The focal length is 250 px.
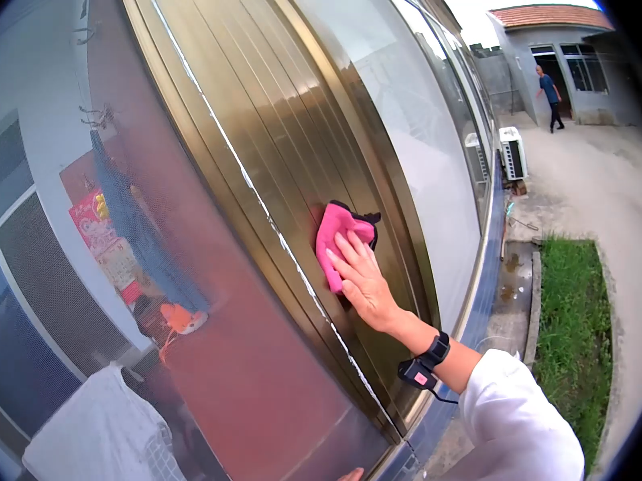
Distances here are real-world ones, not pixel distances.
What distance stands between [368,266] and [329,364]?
15.6cm

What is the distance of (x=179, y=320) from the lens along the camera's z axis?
3.480ft

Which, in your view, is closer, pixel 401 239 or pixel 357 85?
pixel 357 85

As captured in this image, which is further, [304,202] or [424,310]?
[424,310]

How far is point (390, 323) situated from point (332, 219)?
167 mm

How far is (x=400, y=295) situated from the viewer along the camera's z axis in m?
0.52

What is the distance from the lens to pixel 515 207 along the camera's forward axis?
2373 mm

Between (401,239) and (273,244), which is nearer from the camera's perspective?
(273,244)

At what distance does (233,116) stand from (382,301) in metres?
0.31

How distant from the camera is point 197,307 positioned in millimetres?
813

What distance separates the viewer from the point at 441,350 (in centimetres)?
31.6

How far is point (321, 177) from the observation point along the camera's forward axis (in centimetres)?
35.4

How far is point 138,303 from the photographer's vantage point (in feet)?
3.54

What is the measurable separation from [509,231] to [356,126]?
2.53m

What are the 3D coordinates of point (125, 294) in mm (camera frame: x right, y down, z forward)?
(-1122, 313, 1070)

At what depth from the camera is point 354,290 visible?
325 millimetres

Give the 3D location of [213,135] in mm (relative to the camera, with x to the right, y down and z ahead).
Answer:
(-107, -107, 217)

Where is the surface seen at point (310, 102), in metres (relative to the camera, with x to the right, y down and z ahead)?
(-0.013, -0.214, 0.339)

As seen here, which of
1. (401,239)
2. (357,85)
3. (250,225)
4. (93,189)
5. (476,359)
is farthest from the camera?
(93,189)

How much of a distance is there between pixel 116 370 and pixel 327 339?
139.7 centimetres

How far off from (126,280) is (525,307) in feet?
9.09

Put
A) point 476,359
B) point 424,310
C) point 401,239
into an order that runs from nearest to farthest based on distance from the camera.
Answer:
point 476,359 < point 401,239 < point 424,310

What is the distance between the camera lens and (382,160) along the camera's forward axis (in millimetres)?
420
